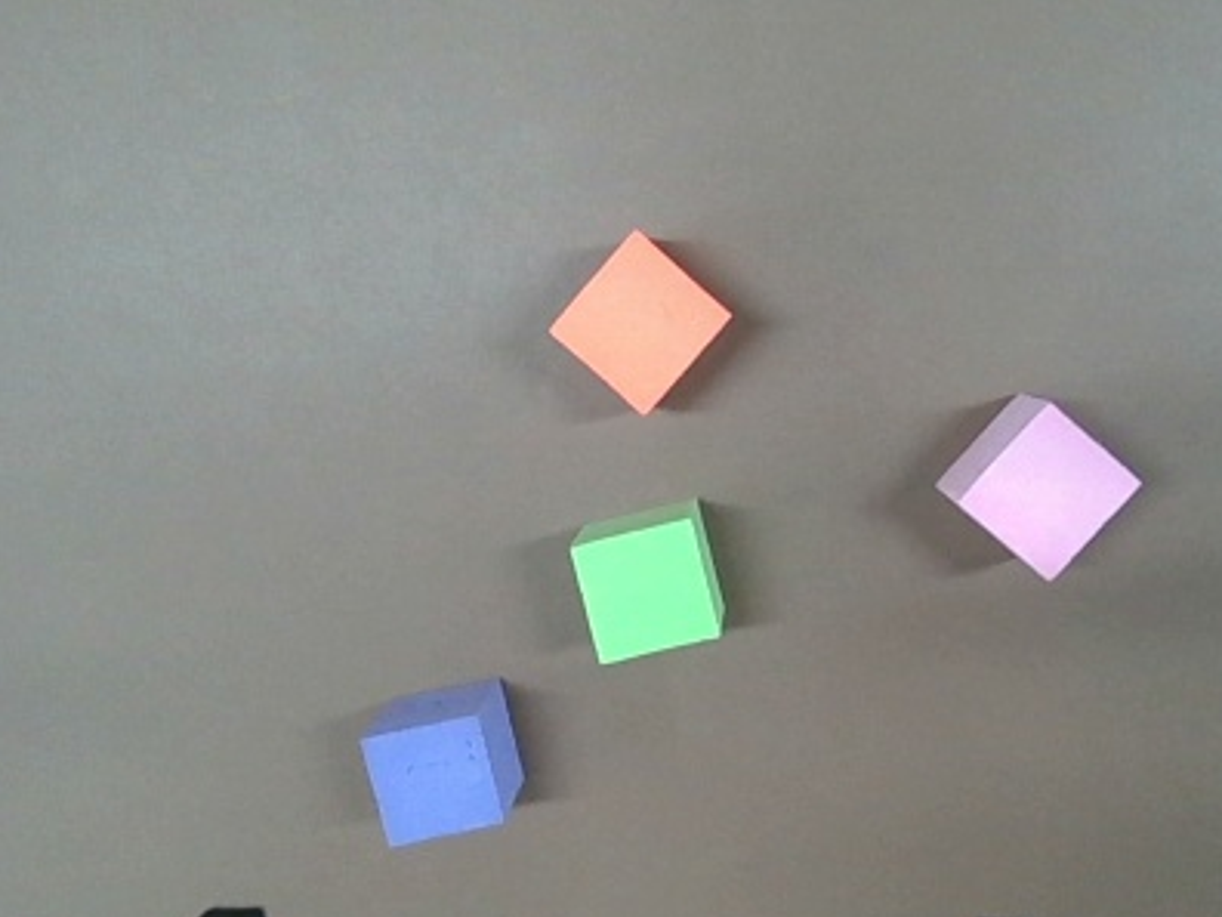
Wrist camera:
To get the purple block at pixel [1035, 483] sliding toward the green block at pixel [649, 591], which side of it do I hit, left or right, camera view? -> right
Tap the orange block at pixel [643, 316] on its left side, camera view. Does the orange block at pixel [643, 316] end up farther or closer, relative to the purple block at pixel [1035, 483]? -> closer
